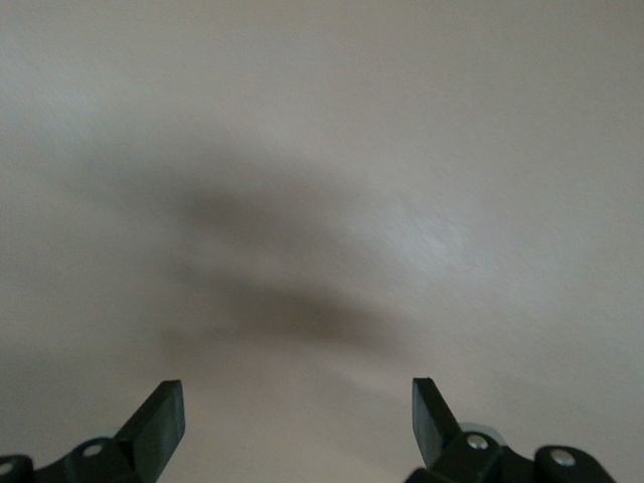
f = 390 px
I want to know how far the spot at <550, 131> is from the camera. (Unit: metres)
Maybe 0.209 m.
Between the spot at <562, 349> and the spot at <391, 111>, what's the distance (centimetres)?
I get 16.5 cm.
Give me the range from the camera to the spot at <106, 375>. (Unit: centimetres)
Depth: 22.2 cm.
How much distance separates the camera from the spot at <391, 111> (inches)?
Around 8.3 in.
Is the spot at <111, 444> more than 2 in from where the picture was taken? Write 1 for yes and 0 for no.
1
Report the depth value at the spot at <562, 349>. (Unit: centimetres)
It's 21.9 cm away.
